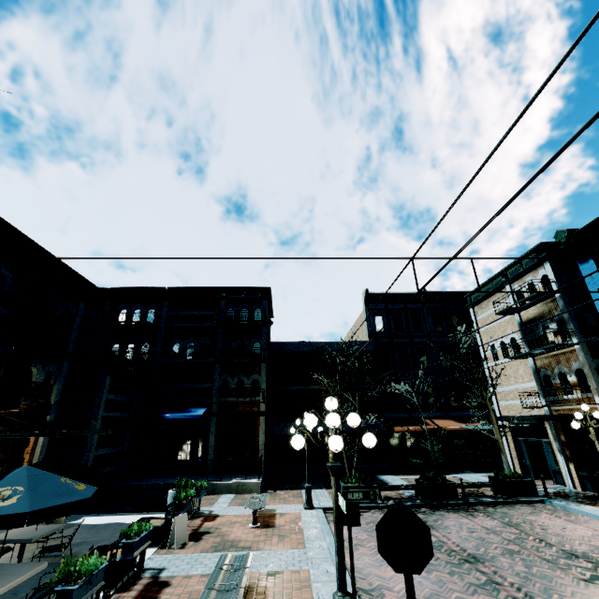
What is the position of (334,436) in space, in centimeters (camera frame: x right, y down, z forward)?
(55, 215, 470)

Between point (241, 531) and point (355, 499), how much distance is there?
286 inches

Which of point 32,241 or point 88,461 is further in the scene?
point 88,461

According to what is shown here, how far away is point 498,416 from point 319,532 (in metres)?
15.4

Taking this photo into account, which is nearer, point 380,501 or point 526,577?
point 526,577

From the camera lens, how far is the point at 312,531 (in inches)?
384

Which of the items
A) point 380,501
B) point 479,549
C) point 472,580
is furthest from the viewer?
point 380,501

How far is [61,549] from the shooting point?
763 cm

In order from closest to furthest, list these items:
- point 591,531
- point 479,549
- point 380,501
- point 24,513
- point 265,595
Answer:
point 24,513
point 265,595
point 479,549
point 591,531
point 380,501

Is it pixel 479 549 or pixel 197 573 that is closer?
pixel 197 573

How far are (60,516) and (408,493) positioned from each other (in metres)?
14.3

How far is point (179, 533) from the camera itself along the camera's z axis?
883cm

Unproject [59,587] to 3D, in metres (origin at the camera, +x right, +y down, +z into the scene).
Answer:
(-3.74, 4.48, 4.66)

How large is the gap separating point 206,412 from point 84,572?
564 inches

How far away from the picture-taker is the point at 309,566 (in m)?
7.36

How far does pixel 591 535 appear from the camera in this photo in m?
9.25

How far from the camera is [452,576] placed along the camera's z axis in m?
7.07

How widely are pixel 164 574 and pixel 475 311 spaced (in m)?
22.7

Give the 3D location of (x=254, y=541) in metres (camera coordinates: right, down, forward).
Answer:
(-1.38, 7.36, 9.11)

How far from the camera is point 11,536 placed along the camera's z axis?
24.4 feet

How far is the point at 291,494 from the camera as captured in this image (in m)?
14.9

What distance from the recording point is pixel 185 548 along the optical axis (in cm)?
867

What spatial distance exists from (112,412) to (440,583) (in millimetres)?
15247
